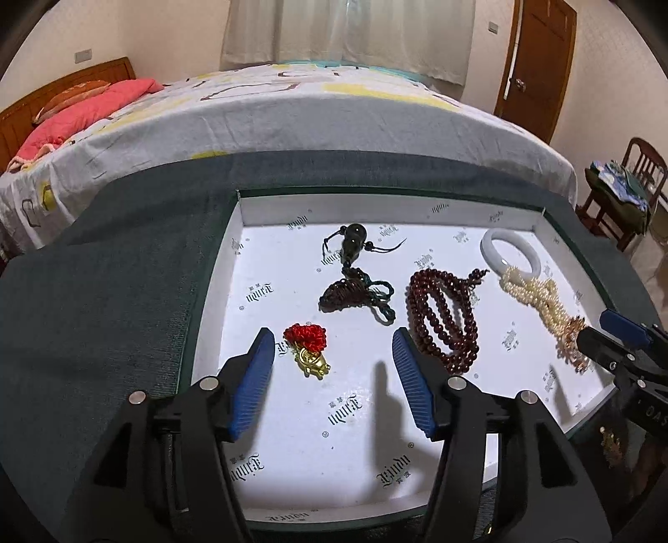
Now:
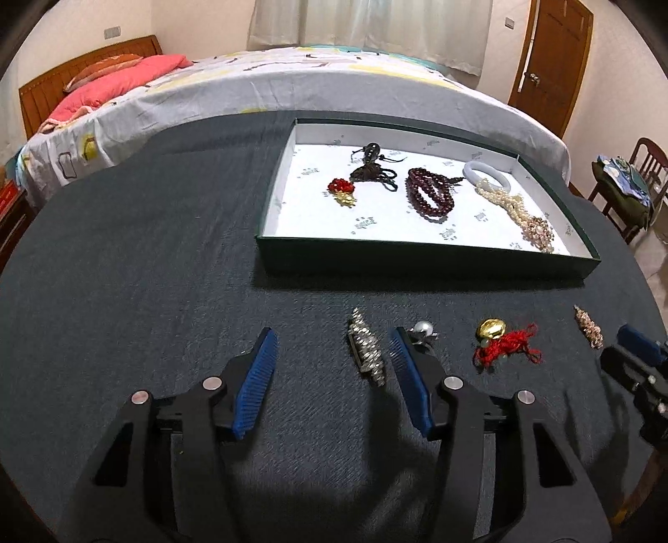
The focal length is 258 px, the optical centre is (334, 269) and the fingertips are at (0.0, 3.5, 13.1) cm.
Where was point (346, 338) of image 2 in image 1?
out of view
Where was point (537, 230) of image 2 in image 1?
[573, 337]
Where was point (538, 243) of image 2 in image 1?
[573, 356]
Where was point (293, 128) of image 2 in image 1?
[236, 204]
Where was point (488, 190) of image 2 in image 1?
[517, 282]
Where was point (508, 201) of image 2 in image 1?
[541, 296]
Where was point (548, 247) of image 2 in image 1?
[584, 360]
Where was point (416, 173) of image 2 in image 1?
[421, 281]
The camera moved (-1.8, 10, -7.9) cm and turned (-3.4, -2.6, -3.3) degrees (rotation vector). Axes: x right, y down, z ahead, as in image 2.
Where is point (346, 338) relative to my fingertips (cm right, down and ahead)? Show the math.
Match in image 1: out of view, so can't triangulate
Depth ≈ 14.0 cm
Right of the camera = (x − centre x) × depth ÷ focal length = (346 − 334) × 14.0 ÷ 258 = 0.7 cm
Down from the camera = (y − centre y) × depth ÷ focal length = (338 − 269) × 14.0 ÷ 258 = 3.7 cm
Offset = (right, down, depth) − fingertips = (0.7, 3.7, 14.0) − (0.0, 3.5, 13.1) = (0.7, 0.2, 0.9) cm
Would the fingertips close on that exact spot? maybe
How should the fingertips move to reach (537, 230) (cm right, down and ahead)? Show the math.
Match in image 1: (573, 337)
Lens distortion: too large to triangulate
Depth ≈ 19.9 cm
Right of the camera ≈ 20.5 cm
Down from the camera ≈ -4.0 cm
Offset = (right, down, depth) − fingertips = (20.5, -4.0, 19.9) − (0.0, 3.5, 13.1) = (20.5, -7.5, 6.8) cm
Would the fingertips close on that exact spot? no
